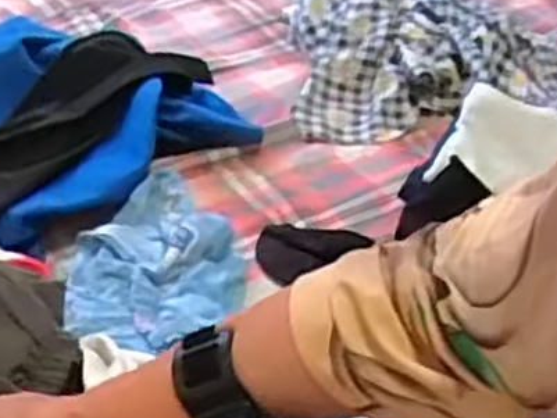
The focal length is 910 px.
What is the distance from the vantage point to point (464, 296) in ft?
1.225

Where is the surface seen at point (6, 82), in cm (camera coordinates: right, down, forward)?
(-27.4, -12.6, 94.0)

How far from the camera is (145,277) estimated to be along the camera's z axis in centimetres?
75.1

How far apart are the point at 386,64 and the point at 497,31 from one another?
13.5 cm

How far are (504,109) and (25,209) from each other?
45.4 cm

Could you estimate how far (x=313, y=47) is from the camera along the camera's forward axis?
1.077 meters

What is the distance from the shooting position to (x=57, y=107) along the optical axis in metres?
0.883

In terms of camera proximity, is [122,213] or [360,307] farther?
[122,213]

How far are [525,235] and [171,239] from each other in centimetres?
48.2

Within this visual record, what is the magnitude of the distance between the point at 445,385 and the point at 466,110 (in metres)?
0.510

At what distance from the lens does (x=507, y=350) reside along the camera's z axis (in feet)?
1.139

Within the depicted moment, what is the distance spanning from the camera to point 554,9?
3.947ft

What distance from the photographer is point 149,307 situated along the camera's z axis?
729mm

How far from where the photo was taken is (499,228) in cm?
35.9

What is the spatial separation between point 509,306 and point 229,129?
627 millimetres

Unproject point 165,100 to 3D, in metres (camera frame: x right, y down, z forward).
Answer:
(-0.112, -0.108, 0.927)

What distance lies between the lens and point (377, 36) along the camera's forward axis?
1.040 meters

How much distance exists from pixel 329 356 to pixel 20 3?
0.908 meters

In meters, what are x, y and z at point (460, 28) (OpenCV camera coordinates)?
(0.207, -0.204, 1.042)
